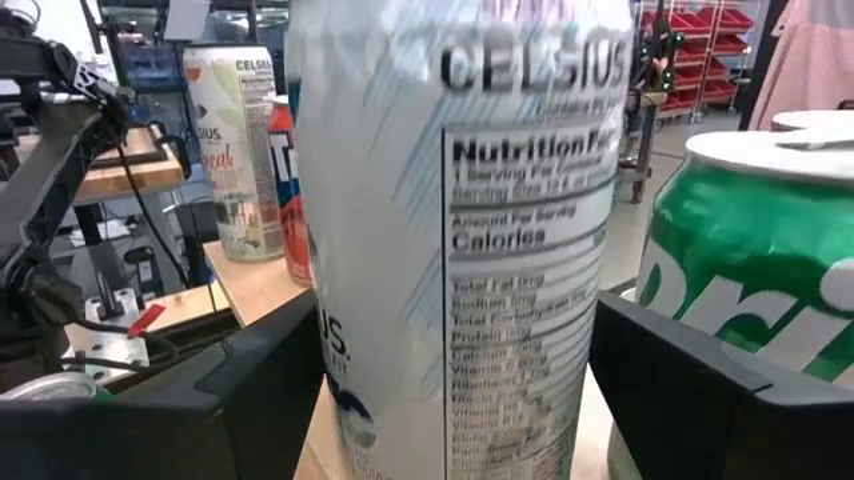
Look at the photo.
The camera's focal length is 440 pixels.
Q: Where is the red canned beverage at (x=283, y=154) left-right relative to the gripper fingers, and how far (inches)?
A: Close to 4in to the left.
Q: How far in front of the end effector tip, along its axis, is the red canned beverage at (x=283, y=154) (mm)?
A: It's 165mm.
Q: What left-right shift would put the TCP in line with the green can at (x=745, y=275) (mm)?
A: Around 60mm to the right.
